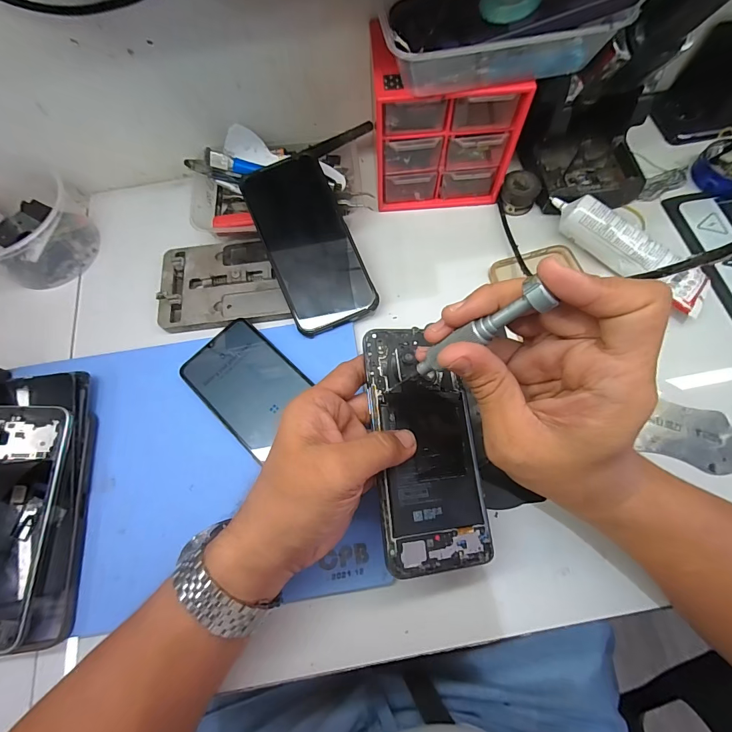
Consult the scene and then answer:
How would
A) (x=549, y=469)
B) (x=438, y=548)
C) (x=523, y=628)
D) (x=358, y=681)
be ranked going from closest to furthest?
(x=549, y=469) < (x=438, y=548) < (x=523, y=628) < (x=358, y=681)

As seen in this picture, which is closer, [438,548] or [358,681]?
[438,548]

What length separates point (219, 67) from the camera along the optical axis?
343 mm

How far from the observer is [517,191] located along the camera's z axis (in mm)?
378

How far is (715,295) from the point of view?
1.139ft

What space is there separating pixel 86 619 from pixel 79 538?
5.6cm

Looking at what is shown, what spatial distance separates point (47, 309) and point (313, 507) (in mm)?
362

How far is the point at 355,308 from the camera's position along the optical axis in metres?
0.342

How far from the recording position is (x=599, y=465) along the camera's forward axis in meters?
0.182

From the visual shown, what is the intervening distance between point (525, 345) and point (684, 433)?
0.201 meters

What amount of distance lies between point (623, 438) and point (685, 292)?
25.3 cm

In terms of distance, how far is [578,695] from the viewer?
370mm

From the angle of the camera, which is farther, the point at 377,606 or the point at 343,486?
the point at 377,606

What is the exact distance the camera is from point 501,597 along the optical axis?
0.906 feet

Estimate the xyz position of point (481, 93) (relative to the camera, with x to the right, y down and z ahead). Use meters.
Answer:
(0.090, -0.212, 0.296)

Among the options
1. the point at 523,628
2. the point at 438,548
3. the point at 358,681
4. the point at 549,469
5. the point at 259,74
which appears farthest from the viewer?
the point at 358,681

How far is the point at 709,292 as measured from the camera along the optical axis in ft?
1.144

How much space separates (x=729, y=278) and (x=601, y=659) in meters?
0.395

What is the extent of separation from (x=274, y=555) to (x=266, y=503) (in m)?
0.027

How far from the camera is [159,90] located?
1.162 feet

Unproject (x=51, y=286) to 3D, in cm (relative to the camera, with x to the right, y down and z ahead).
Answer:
(-31.7, -8.0, 38.3)

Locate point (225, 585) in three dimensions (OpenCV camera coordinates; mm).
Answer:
(-76, 119, 206)

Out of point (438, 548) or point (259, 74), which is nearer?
point (438, 548)
